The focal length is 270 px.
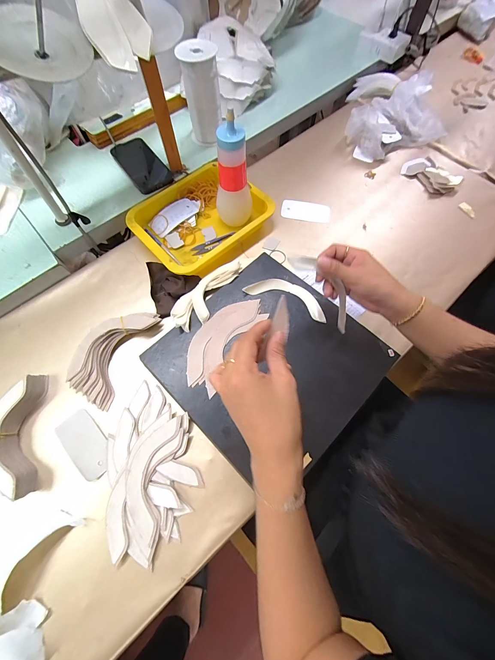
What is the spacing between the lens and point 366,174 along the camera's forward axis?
638mm

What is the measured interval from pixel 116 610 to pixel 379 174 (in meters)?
0.907

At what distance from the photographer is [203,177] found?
1.935 ft

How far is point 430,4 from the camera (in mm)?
709

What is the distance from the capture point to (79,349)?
0.441m

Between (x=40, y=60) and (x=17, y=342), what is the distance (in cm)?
41.0

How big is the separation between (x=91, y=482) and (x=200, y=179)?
589 millimetres

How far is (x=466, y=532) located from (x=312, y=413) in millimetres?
247

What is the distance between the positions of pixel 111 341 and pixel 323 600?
0.427m

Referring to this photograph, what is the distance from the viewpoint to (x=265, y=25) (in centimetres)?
69.9

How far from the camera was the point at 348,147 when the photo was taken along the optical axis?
67.8 cm

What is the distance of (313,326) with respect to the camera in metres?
0.470

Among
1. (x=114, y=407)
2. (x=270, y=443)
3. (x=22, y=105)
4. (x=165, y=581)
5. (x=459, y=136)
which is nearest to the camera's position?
(x=270, y=443)

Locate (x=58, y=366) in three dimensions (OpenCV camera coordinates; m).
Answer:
(-0.318, 0.061, 0.460)

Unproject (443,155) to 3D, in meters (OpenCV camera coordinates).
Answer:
(0.477, -0.424, 0.664)

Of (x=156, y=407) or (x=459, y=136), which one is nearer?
(x=156, y=407)

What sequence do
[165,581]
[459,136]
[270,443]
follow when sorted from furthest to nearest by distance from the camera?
[459,136], [165,581], [270,443]

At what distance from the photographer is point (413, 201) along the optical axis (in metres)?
0.607

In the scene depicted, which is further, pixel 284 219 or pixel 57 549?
pixel 284 219

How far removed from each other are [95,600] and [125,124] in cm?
87.5

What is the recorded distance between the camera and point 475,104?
72.5cm

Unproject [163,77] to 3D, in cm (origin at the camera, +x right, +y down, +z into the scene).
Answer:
(-20.6, -61.7, 66.6)

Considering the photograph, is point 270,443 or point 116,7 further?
point 116,7
